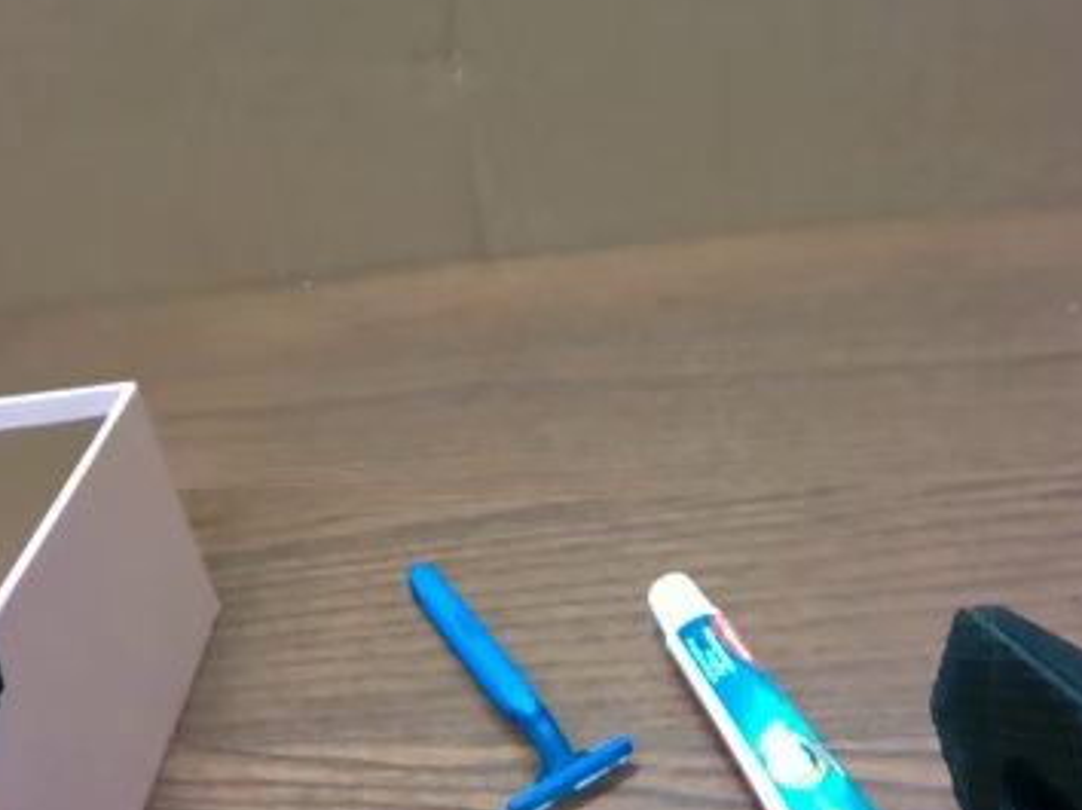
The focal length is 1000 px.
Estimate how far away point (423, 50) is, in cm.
58.9
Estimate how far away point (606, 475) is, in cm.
42.2
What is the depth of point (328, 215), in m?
0.645
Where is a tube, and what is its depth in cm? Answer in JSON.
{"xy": [762, 732], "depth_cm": 27.1}
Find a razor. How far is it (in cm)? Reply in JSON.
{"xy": [502, 692], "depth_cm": 30.4}
